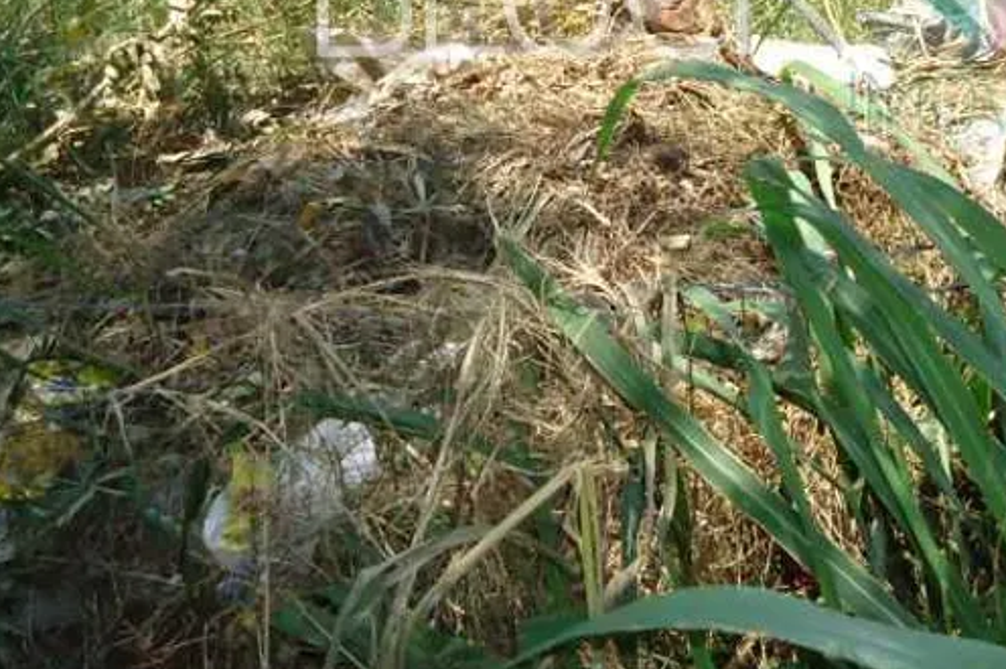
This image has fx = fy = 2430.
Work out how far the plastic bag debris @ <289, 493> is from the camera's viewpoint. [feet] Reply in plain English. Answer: Looks like 10.4ft.
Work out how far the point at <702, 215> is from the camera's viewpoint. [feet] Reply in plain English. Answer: Looks like 12.6ft.
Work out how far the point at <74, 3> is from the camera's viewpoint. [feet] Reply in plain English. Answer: Looks like 15.1ft.
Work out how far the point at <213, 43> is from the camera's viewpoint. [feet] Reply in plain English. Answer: Looks like 14.5ft.
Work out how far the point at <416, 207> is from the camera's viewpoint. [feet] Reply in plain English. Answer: Looks like 12.5ft.
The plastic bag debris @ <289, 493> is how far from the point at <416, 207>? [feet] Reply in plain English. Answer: Straight line: 2.4ft.
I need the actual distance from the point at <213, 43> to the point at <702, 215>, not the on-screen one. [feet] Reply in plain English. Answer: Roughly 3.6ft in a straight line.
